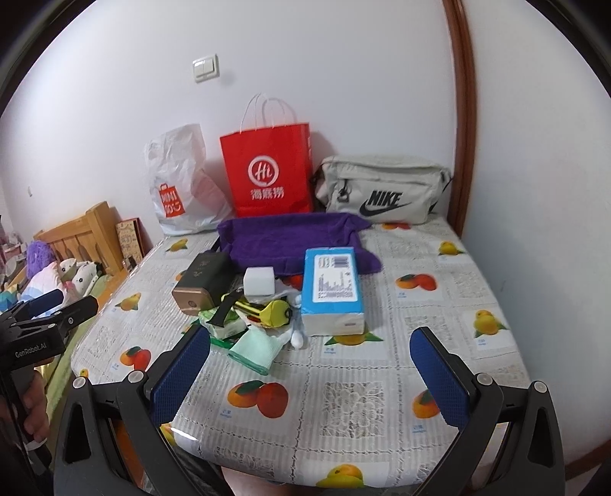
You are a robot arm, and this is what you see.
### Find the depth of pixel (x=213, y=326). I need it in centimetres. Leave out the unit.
31.4

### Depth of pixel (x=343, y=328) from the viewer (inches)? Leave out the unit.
13.3

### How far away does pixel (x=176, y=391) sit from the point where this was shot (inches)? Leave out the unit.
2.7

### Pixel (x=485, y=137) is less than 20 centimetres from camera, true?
nope

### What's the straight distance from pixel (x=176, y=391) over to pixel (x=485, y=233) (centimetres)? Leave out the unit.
77.2

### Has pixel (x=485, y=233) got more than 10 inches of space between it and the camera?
yep

